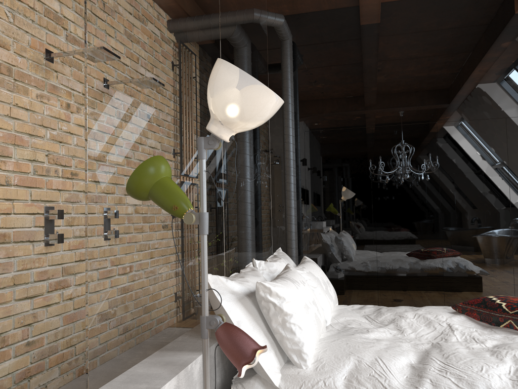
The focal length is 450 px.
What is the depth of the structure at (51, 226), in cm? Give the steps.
Edge pixels: (53, 206), (53, 245)
Physical size: about 24.6 cm
Size in pixels = 245 - 206 = 39 px
Depth = focal length * physical size / size in pixels = 450 * 24.6 / 39 = 283.8 cm
